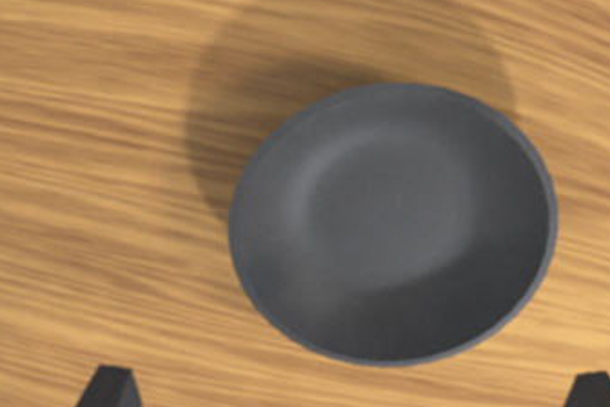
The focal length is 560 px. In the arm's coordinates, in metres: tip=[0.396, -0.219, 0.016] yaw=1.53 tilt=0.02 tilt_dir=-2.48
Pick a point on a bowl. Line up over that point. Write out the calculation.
Bowl: at (393, 224)
Spot straight below the gripper: (354, 244)
Error right in the picture ≈ 0.012 m
Error up in the picture ≈ 0.008 m
Picture right, in the arm's axes = (cos(yaw), sin(yaw)) = (cos(1.53), sin(1.53)) = (0.041, 0.999)
Picture up, in the arm's axes = (-sin(yaw), cos(yaw)) = (-0.999, 0.041)
Move = error right × picture right + error up × picture up = 0.012 × (0.041, 0.999) + 0.008 × (-0.999, 0.041) = (-0.008, 0.012) m
Goal = tip + move = (0.396, -0.219) + (-0.008, 0.012) = (0.388, -0.207) m
Length of the move = √((-0.008)² + 0.012²) = 0.014 m
Lined up before the move (within 0.02 m)? 0.014 < 0.02, so yes
